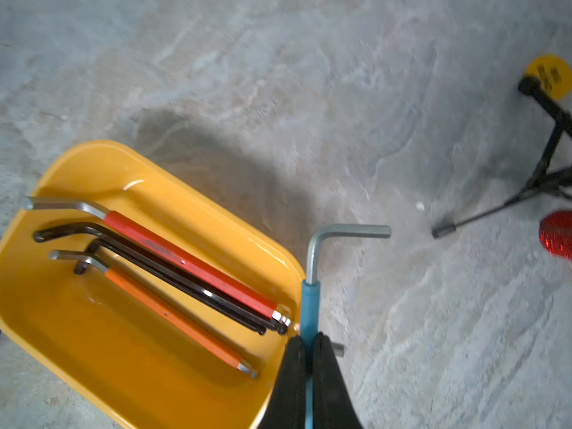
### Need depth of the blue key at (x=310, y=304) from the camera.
8.6 cm

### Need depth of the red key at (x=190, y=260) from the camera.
22.7 cm

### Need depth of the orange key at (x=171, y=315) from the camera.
24.3 cm

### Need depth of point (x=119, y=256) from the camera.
26.0 cm

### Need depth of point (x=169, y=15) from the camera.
27.9 cm

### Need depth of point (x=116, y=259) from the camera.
26.0 cm

